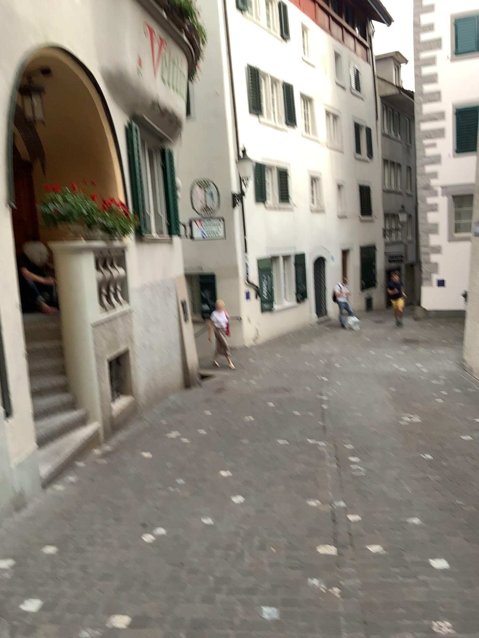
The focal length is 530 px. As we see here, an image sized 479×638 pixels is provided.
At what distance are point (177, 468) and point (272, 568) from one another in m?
2.02

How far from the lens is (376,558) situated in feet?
10.5

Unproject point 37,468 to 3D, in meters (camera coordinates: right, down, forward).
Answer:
(-1.73, 1.29, 4.55)

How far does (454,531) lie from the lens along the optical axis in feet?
11.5

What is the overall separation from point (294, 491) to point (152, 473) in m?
1.34

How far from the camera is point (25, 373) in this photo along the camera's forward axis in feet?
14.2

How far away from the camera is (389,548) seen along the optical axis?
3312 mm

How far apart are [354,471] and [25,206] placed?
3.79 metres

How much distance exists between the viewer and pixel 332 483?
449 centimetres

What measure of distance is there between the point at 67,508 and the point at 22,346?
1.35 meters

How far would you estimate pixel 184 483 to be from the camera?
4602 mm

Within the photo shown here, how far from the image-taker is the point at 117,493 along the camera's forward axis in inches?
173

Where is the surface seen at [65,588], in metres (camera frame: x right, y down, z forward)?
(-0.96, 1.48, 2.92)

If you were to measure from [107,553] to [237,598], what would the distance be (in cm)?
96

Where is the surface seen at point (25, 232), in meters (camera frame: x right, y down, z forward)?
(-1.99, -0.79, 4.93)

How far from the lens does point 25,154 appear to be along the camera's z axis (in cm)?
477

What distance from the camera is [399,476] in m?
4.54
